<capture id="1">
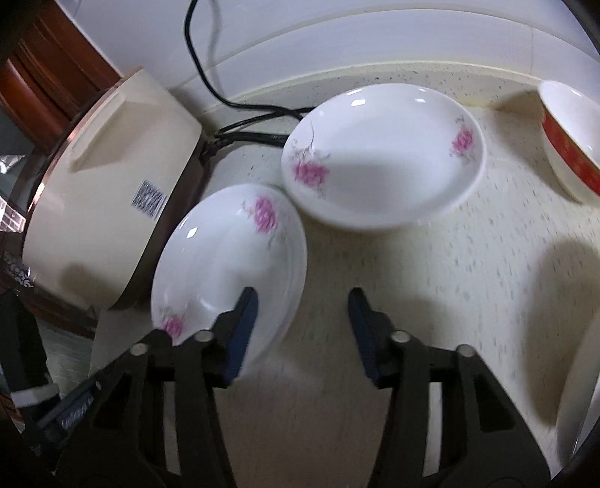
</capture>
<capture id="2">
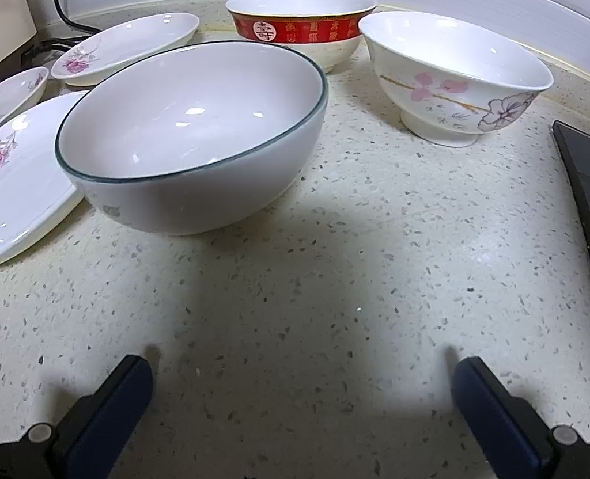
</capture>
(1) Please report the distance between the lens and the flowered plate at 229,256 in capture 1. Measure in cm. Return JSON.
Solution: {"answer_cm": 17.7}
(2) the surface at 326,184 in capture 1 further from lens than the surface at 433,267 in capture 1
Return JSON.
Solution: {"answer": true}
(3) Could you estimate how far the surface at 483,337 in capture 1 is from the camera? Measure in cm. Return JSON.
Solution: {"answer_cm": 8.5}
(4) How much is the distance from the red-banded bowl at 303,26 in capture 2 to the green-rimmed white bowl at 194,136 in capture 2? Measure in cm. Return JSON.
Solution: {"answer_cm": 9.7}
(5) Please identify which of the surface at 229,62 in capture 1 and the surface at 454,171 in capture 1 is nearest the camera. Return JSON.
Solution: {"answer": "surface at 454,171 in capture 1"}
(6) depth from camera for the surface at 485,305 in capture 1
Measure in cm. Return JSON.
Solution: {"answer_cm": 9.2}
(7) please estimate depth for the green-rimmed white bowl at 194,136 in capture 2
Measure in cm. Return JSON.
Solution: {"answer_cm": 18.1}
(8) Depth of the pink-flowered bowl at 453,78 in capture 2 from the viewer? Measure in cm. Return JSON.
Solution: {"answer_cm": 13.5}
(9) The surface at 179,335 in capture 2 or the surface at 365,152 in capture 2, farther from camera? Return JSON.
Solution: {"answer": "surface at 365,152 in capture 2"}
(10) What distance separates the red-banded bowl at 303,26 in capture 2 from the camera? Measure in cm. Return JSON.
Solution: {"answer_cm": 19.1}
